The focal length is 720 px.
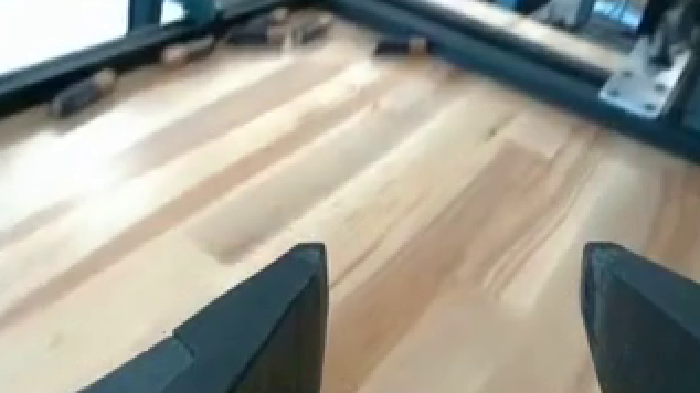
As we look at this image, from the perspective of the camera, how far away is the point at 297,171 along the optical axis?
1.468 ft

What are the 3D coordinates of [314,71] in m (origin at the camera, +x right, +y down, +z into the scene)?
(-0.027, -0.099, 0.562)

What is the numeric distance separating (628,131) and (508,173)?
0.463 ft

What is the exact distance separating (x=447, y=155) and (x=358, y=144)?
0.203 feet

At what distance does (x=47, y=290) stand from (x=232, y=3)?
33.6cm

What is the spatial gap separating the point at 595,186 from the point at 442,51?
7.93 inches

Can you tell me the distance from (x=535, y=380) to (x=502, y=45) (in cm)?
38.5

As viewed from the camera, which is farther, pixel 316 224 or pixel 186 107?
pixel 186 107

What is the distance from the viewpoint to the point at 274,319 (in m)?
0.079

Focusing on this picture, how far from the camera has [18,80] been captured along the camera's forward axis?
44.8 centimetres

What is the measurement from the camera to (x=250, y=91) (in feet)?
1.707

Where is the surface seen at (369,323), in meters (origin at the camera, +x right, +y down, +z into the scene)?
(0.010, 0.061, 0.349)

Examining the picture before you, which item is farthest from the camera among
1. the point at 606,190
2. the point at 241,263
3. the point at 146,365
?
the point at 606,190

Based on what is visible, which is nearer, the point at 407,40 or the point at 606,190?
the point at 606,190

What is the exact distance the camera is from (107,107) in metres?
0.471

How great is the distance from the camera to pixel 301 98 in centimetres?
52.4

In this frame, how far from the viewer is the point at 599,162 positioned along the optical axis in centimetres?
51.8

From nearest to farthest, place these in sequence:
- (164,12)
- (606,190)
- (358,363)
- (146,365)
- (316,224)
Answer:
(146,365) < (358,363) < (316,224) < (606,190) < (164,12)

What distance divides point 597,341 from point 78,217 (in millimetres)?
330

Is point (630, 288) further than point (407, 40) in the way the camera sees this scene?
No

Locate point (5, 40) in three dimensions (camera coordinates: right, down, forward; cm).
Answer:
(-44.8, -20.4, 95.1)

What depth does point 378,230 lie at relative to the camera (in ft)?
1.350

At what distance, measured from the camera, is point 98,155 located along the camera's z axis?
42.7 cm
